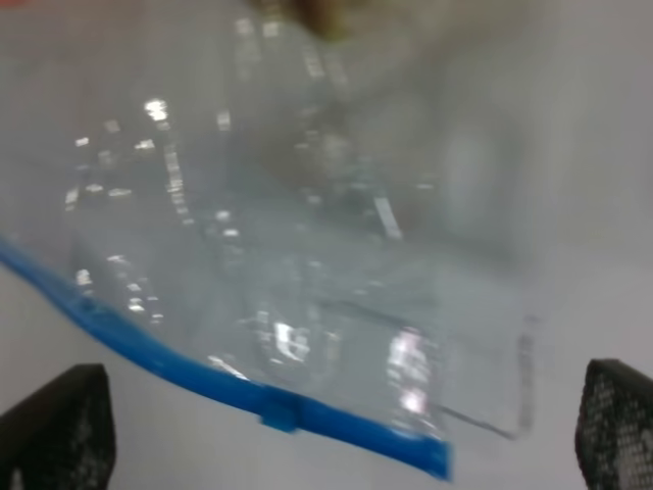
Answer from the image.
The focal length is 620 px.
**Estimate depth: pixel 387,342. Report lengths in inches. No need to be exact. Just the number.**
9

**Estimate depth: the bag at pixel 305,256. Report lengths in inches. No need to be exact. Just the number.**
10

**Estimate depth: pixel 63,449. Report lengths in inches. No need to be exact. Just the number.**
4

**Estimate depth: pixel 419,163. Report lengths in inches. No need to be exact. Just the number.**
8

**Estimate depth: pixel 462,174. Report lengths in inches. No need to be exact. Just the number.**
8

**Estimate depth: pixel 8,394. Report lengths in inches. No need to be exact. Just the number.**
16

